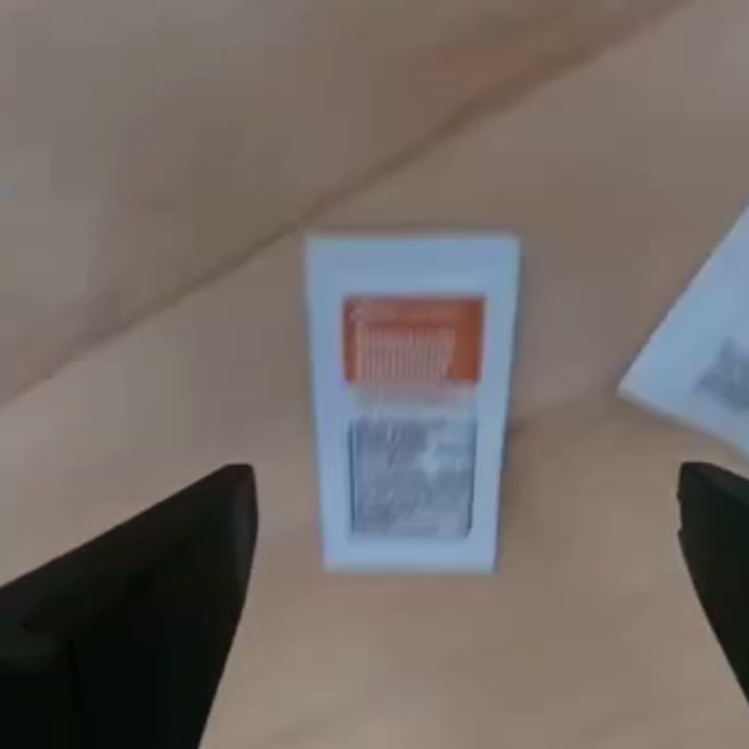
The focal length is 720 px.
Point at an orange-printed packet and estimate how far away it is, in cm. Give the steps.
Position in the image: (410, 296)
Edge pixels: (316, 403), (505, 403)
Span in pixels = 505 - 316 = 189 px
Real span ≈ 3.1 cm
Depth = focal length * real span / span in pixels = 720 * 3.1 / 189 = 11.8 cm
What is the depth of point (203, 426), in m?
0.120
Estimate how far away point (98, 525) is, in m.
0.130
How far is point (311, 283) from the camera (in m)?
0.108
